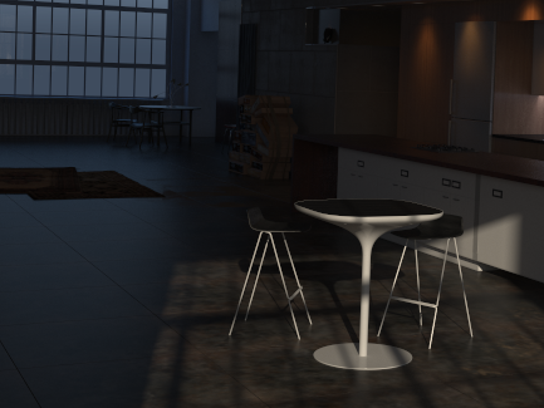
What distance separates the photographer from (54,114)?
25.7m

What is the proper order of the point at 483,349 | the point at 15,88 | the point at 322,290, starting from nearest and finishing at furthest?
the point at 483,349 < the point at 322,290 < the point at 15,88

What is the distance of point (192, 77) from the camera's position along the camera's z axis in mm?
26532

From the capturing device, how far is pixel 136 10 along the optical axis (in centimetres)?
2635

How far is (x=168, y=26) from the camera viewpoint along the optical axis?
26.7m

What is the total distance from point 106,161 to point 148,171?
5.92 feet

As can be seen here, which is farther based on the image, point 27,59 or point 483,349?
point 27,59

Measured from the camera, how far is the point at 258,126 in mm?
17722

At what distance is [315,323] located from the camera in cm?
796

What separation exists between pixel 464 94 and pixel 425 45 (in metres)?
1.37

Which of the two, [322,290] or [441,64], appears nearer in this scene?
[322,290]

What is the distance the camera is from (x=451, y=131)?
1437 cm

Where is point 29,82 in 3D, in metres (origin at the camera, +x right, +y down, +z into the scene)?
(-5.41, -2.77, 25.74)

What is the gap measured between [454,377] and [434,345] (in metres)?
0.74

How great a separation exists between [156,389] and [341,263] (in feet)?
13.8

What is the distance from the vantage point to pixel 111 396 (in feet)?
20.5

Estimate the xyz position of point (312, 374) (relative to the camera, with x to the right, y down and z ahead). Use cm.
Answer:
(25, 100, 666)

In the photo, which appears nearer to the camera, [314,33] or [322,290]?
[322,290]

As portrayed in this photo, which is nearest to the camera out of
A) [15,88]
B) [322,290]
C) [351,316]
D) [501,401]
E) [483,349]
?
[501,401]

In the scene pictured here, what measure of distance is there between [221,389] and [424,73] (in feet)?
31.1

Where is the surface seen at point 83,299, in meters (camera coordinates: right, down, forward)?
(-1.39, 0.70, 8.65)

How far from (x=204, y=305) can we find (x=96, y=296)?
2.85ft

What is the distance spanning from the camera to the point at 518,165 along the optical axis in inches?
399
